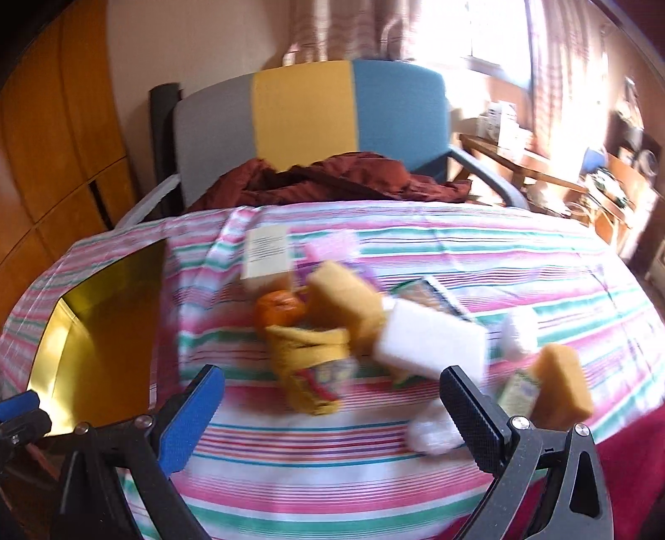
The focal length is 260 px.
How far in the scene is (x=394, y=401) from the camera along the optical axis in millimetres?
189

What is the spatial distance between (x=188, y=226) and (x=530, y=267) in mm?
618

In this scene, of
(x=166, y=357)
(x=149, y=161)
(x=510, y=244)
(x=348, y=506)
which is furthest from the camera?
(x=149, y=161)

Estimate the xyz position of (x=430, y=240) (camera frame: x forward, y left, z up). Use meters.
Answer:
(0.371, -0.148, 0.046)

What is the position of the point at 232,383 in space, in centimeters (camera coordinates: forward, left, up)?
(20.4, 9.1, -10.2)

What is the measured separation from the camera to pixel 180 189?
3.129ft

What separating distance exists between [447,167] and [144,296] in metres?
1.056

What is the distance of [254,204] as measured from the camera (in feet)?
1.830

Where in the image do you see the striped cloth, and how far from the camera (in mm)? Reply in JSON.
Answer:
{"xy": [416, 266], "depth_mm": 326}

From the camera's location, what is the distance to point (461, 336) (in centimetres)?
19.3

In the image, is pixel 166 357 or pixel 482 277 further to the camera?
pixel 482 277

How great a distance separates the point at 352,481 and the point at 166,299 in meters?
0.252

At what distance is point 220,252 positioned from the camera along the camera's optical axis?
374mm

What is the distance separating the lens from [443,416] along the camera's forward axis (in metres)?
0.147

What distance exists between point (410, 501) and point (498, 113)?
1.374m

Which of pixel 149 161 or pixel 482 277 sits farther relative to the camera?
pixel 149 161

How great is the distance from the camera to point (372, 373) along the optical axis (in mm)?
212

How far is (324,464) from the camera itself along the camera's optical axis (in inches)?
5.87
